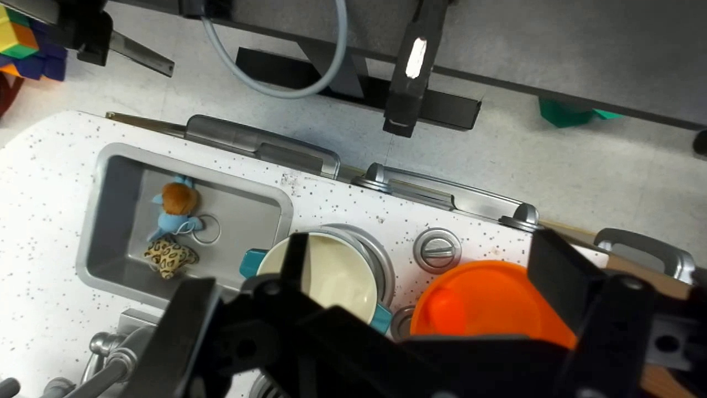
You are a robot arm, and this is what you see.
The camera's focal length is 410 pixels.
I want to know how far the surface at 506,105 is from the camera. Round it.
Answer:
1.01 m
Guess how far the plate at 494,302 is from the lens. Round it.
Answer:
0.45 m
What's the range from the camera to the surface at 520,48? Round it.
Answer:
0.22 m
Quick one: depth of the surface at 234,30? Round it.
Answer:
1.02 m
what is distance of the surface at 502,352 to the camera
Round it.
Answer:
0.09 m
